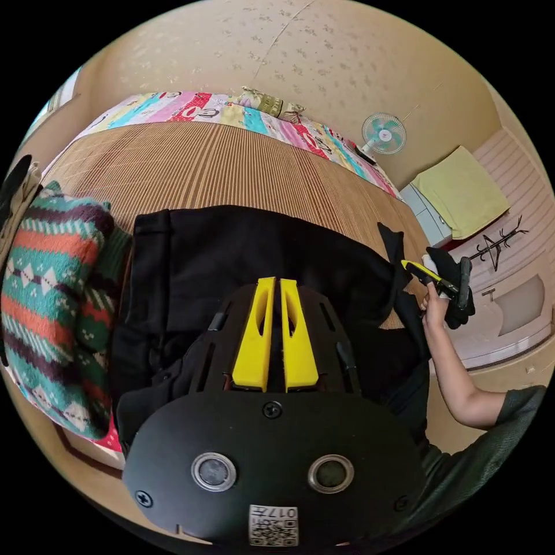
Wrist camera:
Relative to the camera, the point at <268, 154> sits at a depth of 50.9 centimeters.
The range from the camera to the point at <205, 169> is 36.0 centimeters.
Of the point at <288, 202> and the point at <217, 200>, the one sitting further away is the point at <288, 202>.
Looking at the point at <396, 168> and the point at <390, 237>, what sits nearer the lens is the point at <390, 237>.
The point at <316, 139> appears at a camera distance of 82.7 centimeters.
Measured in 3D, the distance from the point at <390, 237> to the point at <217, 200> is 68.6 centimeters.
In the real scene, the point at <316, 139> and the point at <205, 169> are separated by 92.4 centimeters, point to point.
